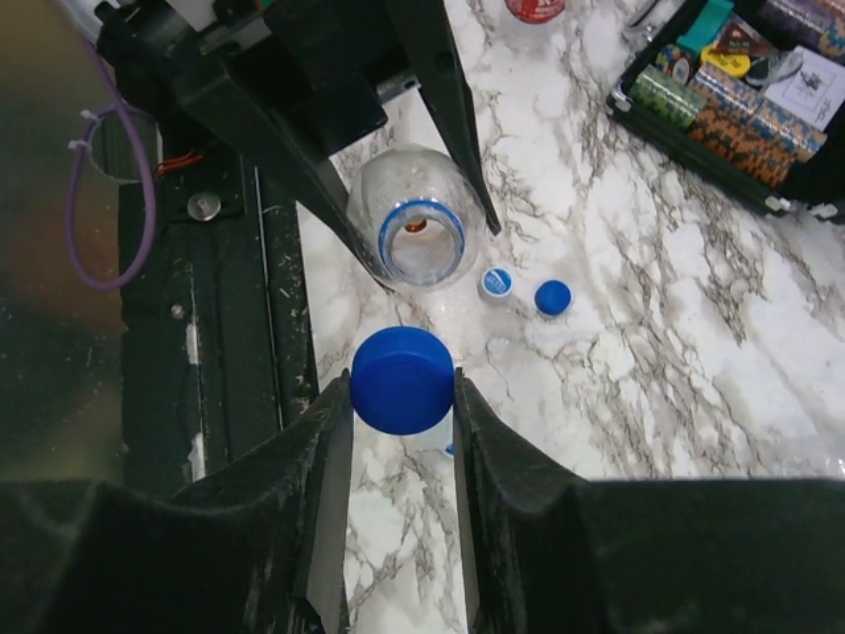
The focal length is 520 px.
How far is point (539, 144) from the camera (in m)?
0.519
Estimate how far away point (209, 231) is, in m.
0.472
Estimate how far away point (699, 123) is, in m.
0.487
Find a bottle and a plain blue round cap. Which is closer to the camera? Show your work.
Bottle: pixel (415, 211), depth ~ 17.6 cm
Plain blue round cap: pixel (403, 369), depth ~ 13.9 cm
Comparison: 13.9 < 17.6
Answer: plain blue round cap
